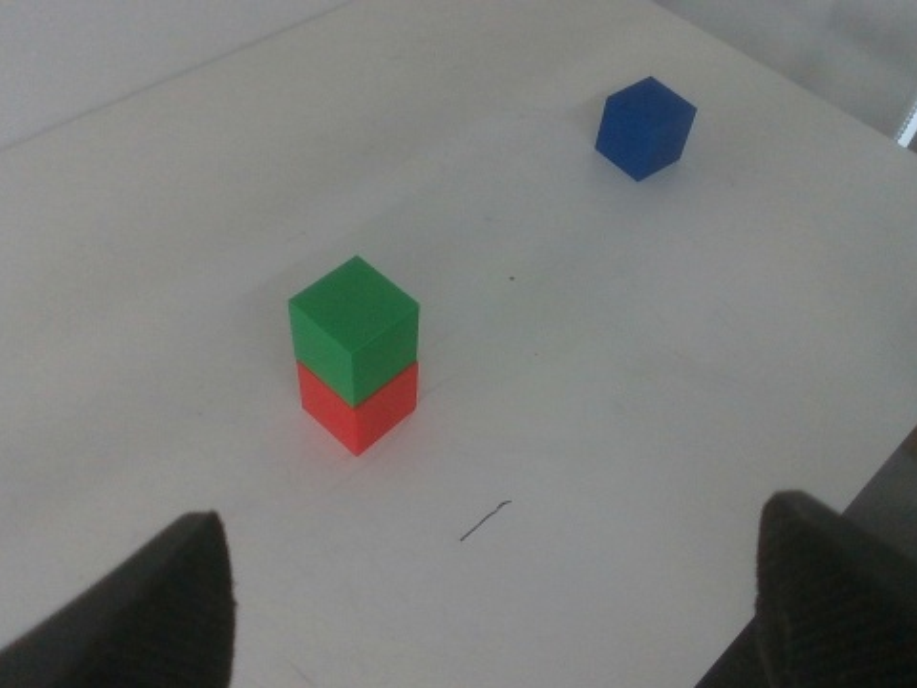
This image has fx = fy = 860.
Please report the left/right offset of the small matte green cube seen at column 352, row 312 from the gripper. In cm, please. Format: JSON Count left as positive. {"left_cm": 6.8}
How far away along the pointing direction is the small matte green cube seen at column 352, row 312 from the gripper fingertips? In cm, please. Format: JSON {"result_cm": 33.3}
